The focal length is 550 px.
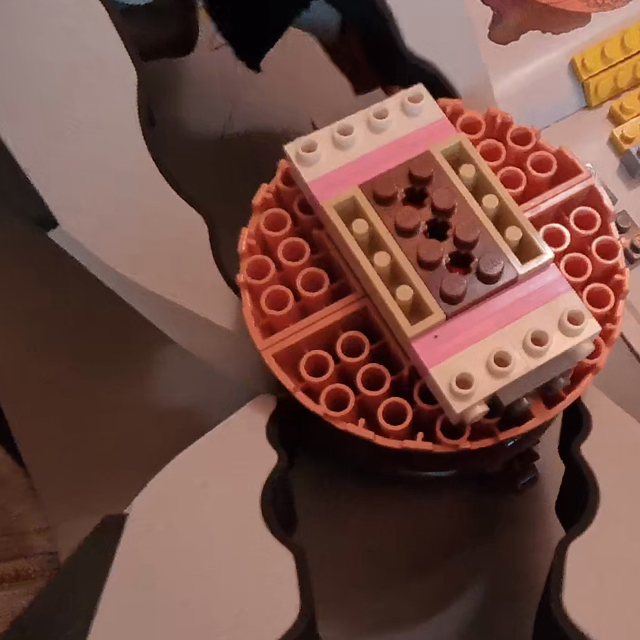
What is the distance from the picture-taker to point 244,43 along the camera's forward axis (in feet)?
0.573

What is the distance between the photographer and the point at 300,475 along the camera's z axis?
0.156m

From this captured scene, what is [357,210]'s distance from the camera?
0.118 meters

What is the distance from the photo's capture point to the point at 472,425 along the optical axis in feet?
0.337

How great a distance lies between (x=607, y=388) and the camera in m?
0.151

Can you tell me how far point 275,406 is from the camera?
4.66 inches

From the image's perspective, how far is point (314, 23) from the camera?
0.167 meters

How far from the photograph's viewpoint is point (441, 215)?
11.1 centimetres

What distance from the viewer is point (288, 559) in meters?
0.077
